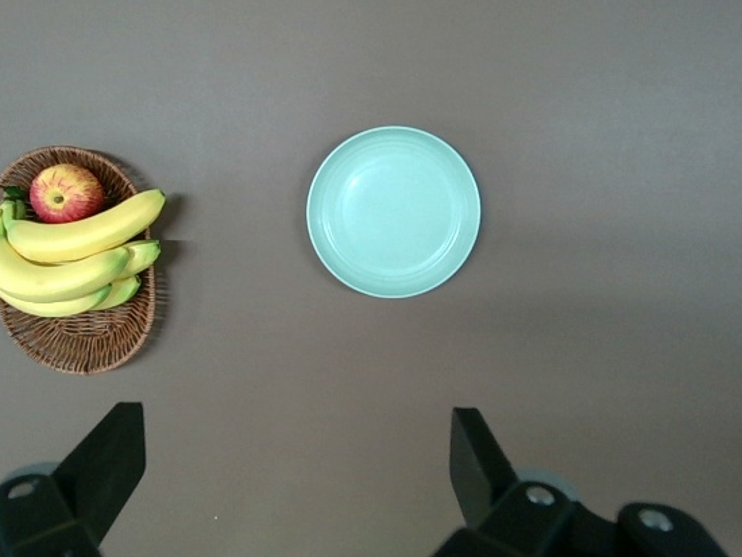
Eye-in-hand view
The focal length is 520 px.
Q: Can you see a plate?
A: yep
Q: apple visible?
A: yep
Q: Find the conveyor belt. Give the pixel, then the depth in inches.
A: I don't see any conveyor belt in this image.
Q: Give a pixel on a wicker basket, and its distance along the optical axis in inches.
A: [84, 335], 26.2 inches
